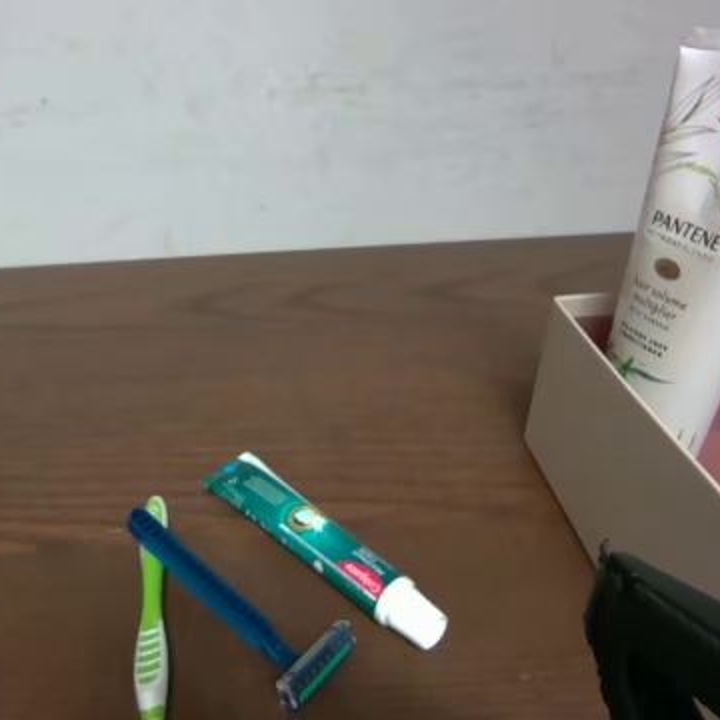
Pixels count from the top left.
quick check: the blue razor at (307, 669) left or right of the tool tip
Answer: Pretty sure it's right.
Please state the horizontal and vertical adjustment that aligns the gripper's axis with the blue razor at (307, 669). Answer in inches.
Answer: It's 0.6 inches right and 5.5 inches down in the gripper's frame.
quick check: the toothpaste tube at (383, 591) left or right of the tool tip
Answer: Pretty sure it's right.
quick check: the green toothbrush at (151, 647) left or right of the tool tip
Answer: Pretty sure it's left.
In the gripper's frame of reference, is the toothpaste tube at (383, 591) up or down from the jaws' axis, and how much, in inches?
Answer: Move 5.1 inches down.
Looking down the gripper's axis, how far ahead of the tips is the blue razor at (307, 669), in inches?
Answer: About 3.9 inches, forward only.
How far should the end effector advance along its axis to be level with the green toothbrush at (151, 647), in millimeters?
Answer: Still 106 millimeters.
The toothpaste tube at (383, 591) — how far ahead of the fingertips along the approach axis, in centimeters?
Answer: Something like 12.8 centimeters.
